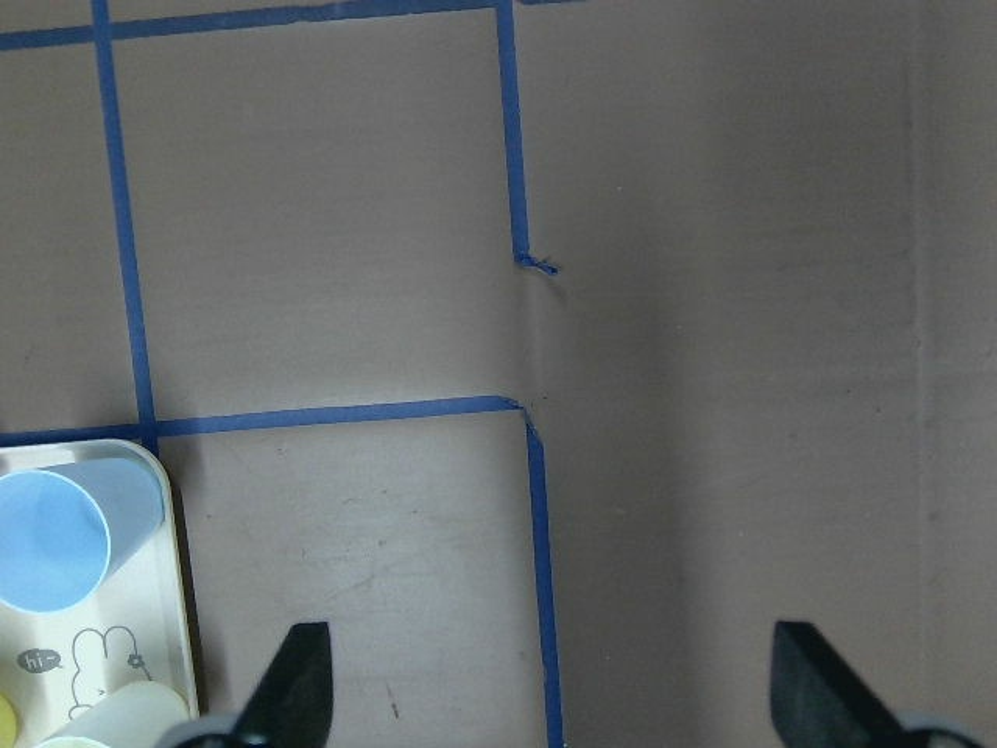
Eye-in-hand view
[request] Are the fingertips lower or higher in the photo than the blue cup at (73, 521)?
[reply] In the photo, the fingertips appear lower than the blue cup at (73, 521).
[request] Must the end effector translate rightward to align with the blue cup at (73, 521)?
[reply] no
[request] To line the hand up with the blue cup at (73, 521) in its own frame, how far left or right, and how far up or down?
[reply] Go 278mm to the left and 62mm down.
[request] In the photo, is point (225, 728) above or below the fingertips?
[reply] In the photo, point (225, 728) is below the fingertips.
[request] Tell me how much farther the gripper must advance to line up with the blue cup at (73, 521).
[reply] I'd say 280mm.
